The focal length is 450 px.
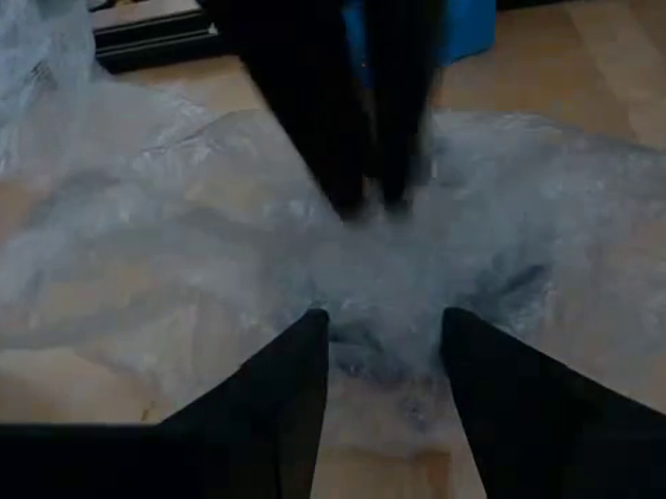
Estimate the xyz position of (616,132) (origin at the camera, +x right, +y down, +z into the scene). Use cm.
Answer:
(17.9, -7.4, 27.7)

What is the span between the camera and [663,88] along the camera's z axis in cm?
29.3

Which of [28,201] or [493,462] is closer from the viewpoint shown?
[493,462]

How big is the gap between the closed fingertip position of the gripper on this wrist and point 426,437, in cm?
10.1

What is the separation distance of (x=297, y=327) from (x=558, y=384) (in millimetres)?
49

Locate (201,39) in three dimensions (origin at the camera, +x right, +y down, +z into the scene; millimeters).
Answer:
(-132, -211, 454)

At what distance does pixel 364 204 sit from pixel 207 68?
414mm

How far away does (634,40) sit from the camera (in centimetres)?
33.3

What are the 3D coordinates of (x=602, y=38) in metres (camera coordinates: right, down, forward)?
(0.211, -0.165, 0.344)

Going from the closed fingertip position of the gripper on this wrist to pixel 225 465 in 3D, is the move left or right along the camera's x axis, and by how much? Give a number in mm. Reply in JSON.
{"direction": "left", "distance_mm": 22}

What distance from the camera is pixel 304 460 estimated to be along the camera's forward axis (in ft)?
0.249

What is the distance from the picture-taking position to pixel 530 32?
0.369 meters

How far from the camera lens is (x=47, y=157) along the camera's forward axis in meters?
0.340

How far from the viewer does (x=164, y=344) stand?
239mm

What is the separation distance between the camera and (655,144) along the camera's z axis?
0.264 metres

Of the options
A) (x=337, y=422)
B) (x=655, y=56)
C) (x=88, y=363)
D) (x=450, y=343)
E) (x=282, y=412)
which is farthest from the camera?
(x=655, y=56)

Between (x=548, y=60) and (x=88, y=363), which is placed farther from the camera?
(x=548, y=60)

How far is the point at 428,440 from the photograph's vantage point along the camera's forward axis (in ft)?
0.611

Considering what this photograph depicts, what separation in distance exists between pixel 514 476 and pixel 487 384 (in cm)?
1.5

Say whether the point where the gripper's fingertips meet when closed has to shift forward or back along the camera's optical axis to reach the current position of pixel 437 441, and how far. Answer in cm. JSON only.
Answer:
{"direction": "forward", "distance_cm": 7.6}

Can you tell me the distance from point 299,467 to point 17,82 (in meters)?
0.383

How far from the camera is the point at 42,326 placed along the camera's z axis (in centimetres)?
26.4

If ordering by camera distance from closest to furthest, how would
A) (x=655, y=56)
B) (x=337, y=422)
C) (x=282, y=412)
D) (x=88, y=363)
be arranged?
(x=282, y=412), (x=337, y=422), (x=88, y=363), (x=655, y=56)

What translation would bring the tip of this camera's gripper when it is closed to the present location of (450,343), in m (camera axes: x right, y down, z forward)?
(0.014, 0.001, -0.008)

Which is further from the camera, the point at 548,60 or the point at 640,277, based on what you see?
the point at 548,60

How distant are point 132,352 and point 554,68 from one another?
345 mm

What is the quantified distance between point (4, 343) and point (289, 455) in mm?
271
